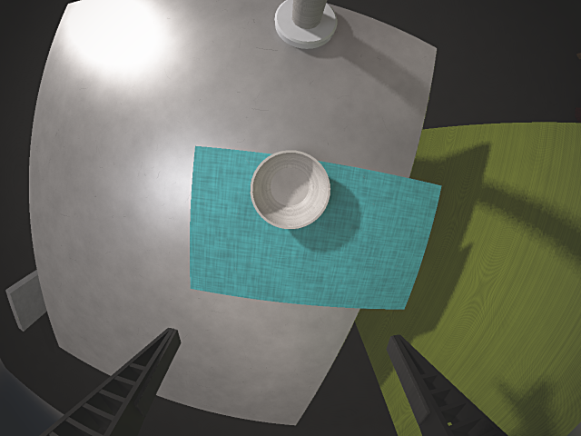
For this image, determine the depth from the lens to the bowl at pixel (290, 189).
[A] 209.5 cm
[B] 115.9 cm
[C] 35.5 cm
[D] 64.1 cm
[C] 35.5 cm
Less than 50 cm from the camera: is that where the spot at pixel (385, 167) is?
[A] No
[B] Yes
[B] Yes
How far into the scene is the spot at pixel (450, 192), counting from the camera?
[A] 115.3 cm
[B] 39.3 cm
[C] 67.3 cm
[C] 67.3 cm
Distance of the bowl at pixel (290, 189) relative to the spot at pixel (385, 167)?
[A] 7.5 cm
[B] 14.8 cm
[B] 14.8 cm
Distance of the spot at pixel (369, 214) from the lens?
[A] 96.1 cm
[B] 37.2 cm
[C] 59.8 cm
[B] 37.2 cm
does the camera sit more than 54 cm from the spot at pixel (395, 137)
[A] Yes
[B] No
[B] No
